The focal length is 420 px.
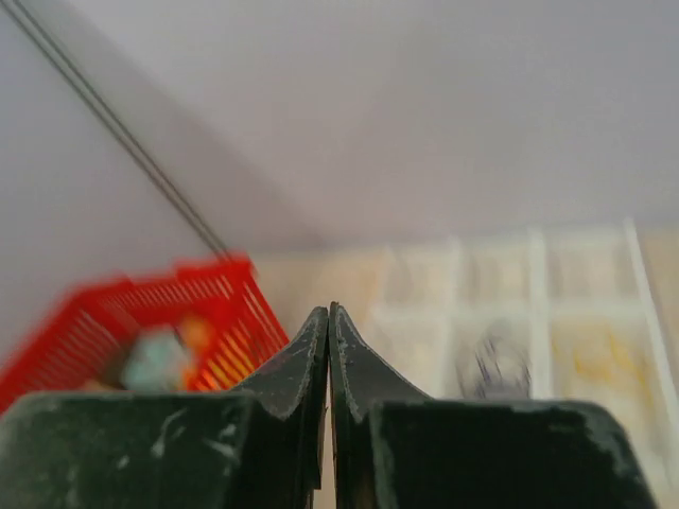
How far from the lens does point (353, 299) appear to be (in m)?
0.81

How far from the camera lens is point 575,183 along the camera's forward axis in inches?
25.03

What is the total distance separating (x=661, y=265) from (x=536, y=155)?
0.24 meters

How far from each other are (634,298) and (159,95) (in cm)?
83.8

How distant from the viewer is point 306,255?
991mm

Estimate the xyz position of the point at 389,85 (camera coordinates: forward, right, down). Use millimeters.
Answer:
(622, 76, -259)

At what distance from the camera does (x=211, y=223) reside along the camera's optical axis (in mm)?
1030

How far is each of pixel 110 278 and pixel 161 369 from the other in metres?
0.27

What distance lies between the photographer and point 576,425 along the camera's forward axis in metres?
0.03

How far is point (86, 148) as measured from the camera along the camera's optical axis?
823 millimetres

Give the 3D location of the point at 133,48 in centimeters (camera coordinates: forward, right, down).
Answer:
(72.6, -36.4, -37.1)

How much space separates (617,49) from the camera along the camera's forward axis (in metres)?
0.49

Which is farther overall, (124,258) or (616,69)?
(124,258)

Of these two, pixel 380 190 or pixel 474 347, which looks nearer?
pixel 474 347

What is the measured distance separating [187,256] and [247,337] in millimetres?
494

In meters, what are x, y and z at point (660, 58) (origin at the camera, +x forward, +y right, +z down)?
(0.486, 0.380, -0.235)

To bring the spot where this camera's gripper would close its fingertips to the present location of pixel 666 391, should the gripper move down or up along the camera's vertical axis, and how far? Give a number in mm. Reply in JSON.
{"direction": "down", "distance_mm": 116}

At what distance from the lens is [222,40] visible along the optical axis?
66.1 cm

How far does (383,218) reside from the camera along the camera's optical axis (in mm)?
827

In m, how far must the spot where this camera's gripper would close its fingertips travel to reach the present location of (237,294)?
0.45

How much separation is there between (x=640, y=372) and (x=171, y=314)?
2.343 feet

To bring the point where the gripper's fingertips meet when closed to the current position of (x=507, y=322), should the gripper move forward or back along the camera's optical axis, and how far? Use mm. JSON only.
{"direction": "forward", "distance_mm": 404}

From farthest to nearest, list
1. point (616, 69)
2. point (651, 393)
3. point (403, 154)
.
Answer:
point (403, 154)
point (616, 69)
point (651, 393)

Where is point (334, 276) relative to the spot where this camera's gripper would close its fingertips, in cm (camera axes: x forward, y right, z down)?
(73.9, -0.6, 1.9)

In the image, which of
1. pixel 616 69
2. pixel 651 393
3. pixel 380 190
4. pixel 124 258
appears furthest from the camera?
pixel 124 258

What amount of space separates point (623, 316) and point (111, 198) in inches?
36.13
